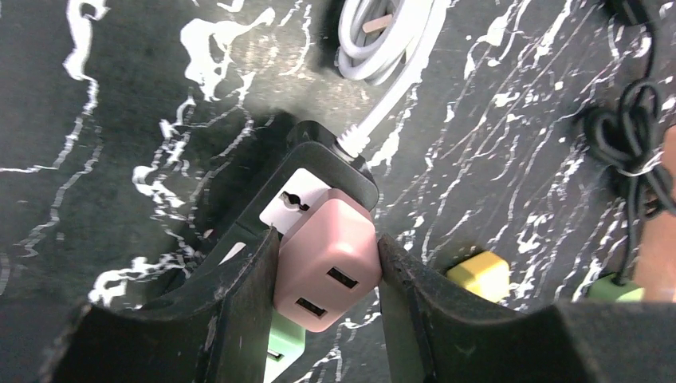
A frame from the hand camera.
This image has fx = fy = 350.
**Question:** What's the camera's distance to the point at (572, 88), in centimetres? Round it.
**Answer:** approx. 27 centimetres

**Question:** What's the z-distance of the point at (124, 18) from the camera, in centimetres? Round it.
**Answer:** approx. 16 centimetres

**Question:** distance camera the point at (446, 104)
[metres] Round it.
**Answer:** approx. 0.24 metres

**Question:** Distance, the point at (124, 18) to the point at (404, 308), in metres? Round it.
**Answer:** approx. 0.18 metres

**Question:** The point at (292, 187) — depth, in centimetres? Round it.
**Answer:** approx. 15 centimetres

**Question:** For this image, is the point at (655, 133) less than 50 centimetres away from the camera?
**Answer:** yes

